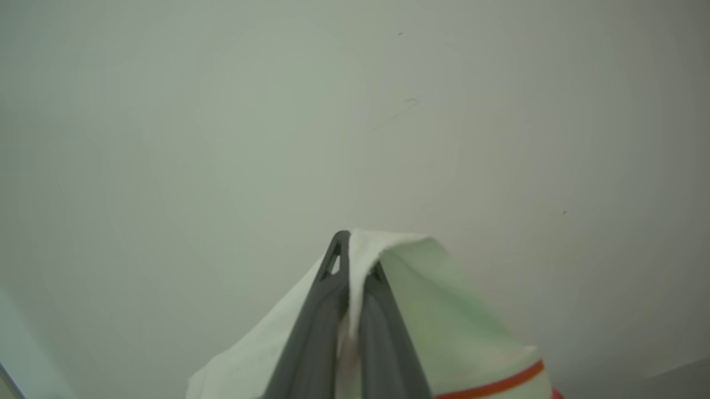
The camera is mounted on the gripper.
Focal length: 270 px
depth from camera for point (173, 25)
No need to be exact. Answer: About 16 inches.
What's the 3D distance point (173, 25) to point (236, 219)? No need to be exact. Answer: Around 13 inches, point to point.
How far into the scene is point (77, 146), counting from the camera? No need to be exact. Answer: It's about 18 inches away.
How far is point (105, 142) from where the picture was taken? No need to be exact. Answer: Looks like 17 inches.
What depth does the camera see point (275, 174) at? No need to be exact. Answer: It's about 17 inches away.
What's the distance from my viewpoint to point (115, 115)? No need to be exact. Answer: Roughly 17 inches.
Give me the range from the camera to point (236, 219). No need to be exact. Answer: That's 18 inches.
